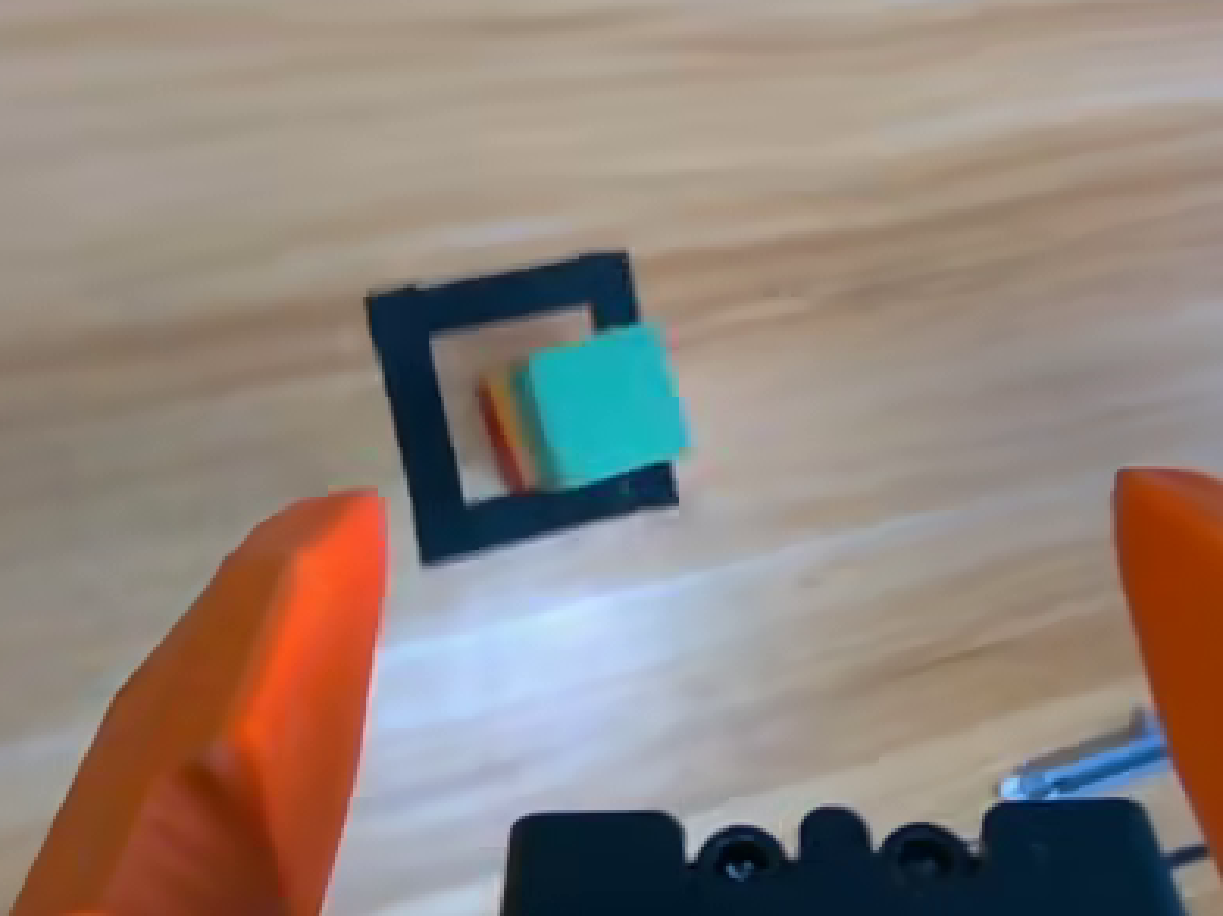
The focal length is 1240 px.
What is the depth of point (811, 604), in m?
0.497
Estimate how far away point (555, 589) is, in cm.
46.8
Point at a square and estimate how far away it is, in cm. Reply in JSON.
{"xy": [451, 526], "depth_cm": 45.9}
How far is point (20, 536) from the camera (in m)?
0.418
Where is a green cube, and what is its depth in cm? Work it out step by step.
Position in the image: (598, 398)
Edges: (529, 426), (673, 386)
Size in pixels = √((673 - 529)² + (426 - 386)²) = 149 px
True size ≈ 4.9 cm
Depth = focal length × true size / size in pixels = 1240 × 4.9 / 149 = 40.8 cm
